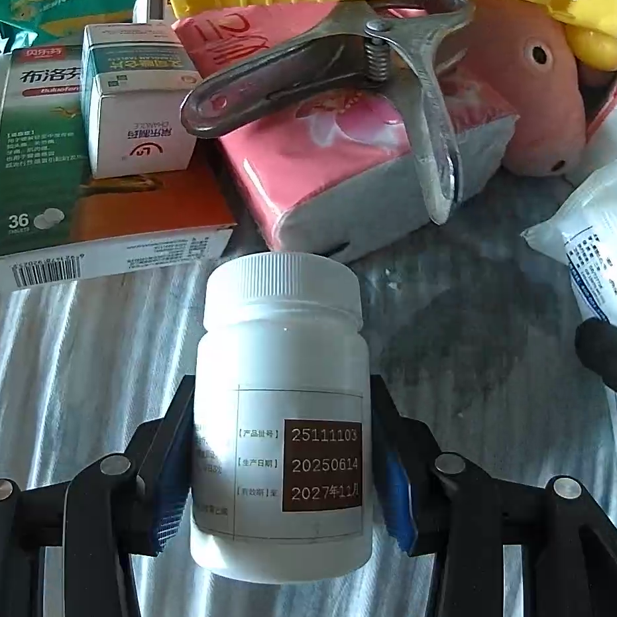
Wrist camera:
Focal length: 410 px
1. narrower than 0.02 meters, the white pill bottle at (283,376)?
nope
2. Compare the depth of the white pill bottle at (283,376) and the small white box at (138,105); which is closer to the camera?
The nearer one is the white pill bottle.
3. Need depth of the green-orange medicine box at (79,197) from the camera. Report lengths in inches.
Somewhere near 4.8 inches.
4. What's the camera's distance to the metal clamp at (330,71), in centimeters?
I'd say 9.8 centimeters.
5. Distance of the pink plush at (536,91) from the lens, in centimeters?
12.5 centimeters, roughly.
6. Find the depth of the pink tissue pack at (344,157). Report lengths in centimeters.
Around 10.4 centimeters.
